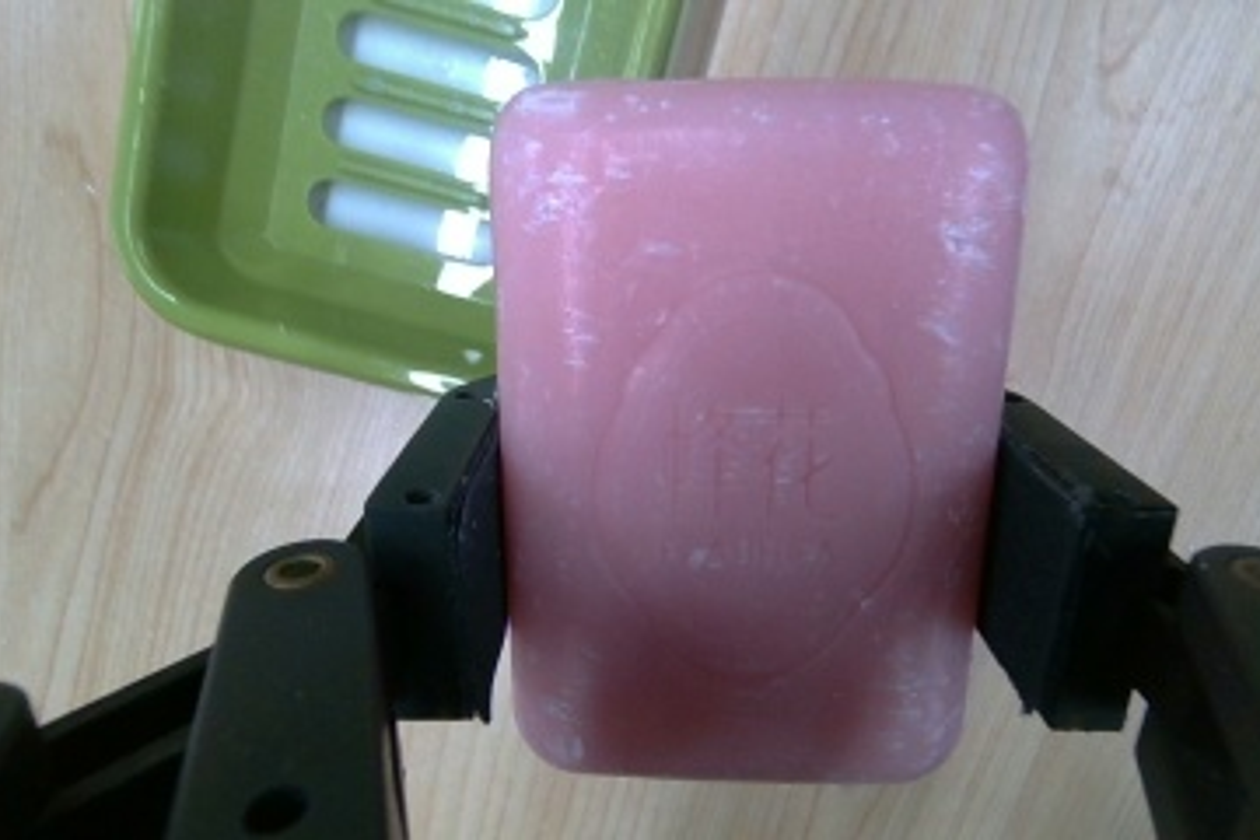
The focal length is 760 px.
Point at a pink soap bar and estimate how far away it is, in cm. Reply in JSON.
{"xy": [757, 236], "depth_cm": 6.4}
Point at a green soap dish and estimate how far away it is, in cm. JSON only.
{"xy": [302, 215], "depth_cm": 16.4}
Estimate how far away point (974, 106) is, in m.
0.063
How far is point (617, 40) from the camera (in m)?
0.139
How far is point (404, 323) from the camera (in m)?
0.159
